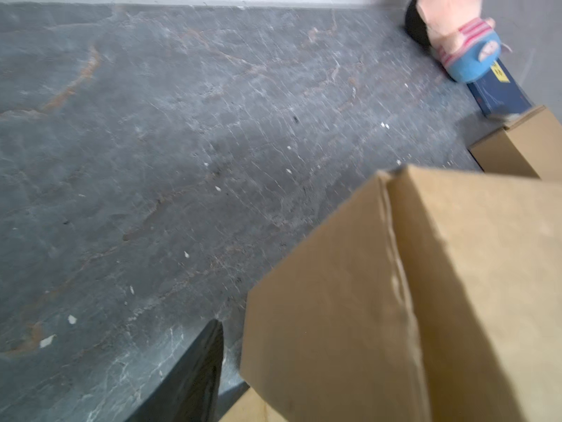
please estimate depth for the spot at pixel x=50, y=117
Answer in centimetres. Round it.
18 centimetres
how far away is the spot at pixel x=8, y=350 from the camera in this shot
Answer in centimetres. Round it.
14 centimetres
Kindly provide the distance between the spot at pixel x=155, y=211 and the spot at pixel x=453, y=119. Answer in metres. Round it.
0.44 metres
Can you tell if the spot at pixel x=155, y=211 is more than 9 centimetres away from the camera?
yes
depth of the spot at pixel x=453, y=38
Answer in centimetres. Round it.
37 centimetres
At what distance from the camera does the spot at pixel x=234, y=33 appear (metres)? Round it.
0.28 metres
